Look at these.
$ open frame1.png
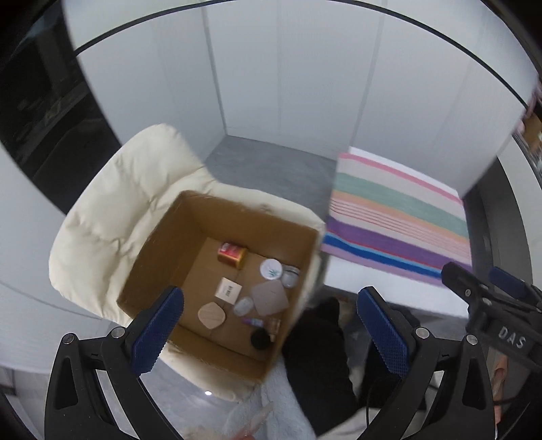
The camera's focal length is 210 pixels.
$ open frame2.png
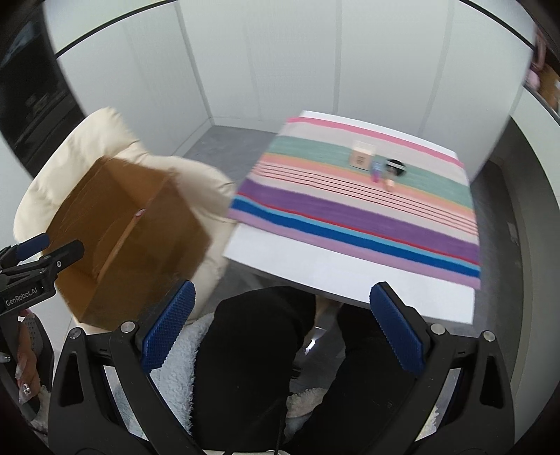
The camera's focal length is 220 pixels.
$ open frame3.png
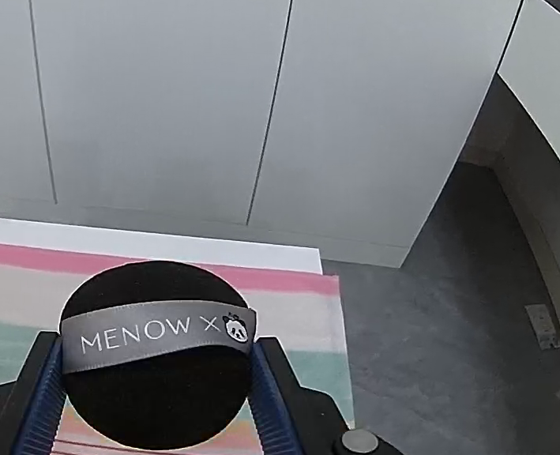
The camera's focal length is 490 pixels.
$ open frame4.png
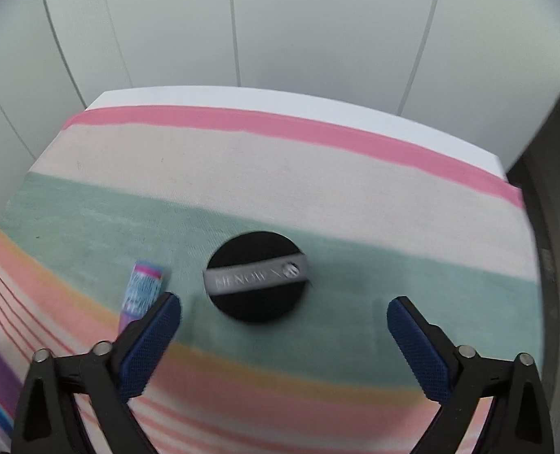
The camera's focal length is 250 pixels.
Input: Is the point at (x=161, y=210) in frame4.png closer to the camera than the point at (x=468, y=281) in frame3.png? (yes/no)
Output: yes
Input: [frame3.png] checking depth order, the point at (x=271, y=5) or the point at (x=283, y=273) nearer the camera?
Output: the point at (x=283, y=273)
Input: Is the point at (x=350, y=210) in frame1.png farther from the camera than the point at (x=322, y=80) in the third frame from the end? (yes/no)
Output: no
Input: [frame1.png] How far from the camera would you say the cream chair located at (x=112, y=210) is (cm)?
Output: about 38.8 centimeters
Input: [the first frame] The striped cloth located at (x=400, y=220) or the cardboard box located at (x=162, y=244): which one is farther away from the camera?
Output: the striped cloth
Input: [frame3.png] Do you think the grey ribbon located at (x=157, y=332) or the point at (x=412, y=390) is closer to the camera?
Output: the grey ribbon located at (x=157, y=332)
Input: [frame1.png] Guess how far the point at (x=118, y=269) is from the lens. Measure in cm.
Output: about 40.8 centimeters
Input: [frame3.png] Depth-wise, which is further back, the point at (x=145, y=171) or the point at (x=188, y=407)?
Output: the point at (x=145, y=171)
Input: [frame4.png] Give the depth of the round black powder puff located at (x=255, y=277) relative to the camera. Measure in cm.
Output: about 12.4 centimeters
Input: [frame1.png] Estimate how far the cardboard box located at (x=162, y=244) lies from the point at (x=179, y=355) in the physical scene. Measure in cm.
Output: about 24.2 centimeters
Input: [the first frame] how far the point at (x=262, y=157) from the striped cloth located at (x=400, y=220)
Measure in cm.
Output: about 98.9 centimeters
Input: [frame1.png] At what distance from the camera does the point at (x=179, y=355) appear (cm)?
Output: about 34.9 centimeters
